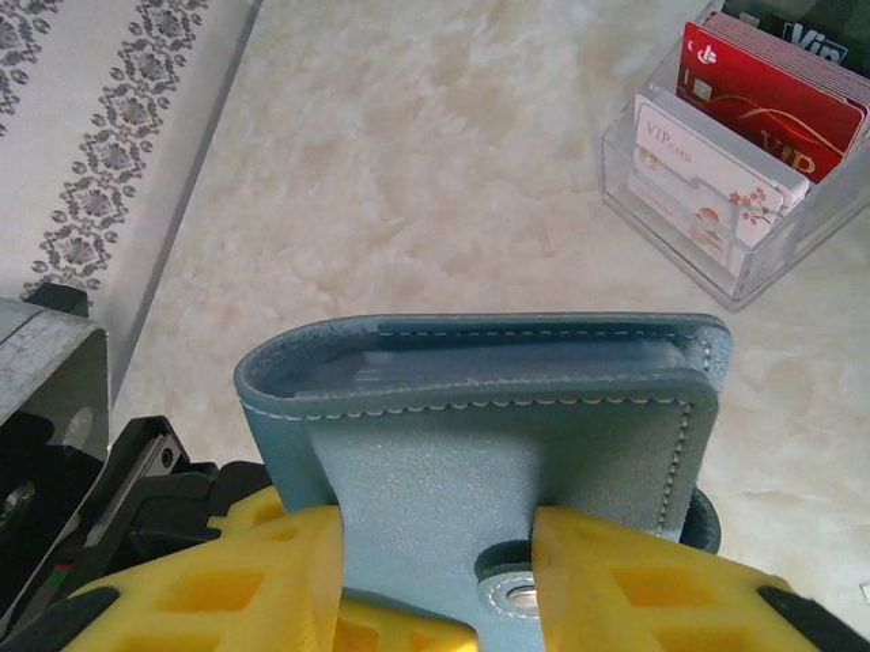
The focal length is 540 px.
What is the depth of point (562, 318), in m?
0.085
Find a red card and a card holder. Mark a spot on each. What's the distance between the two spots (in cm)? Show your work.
Red card: at (805, 125), depth ≈ 21.8 cm
Card holder: at (442, 427), depth ≈ 8.1 cm
Gap in the image plane ≈ 18.2 cm
Depth gap = 21.8 − 8.1 = 13.7 cm
Straight-line distance = √(gap in the image plane² + depth gap²) = √(18.2² + 13.7²) = 22.8 cm
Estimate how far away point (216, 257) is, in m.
0.561
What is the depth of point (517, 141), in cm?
37.2
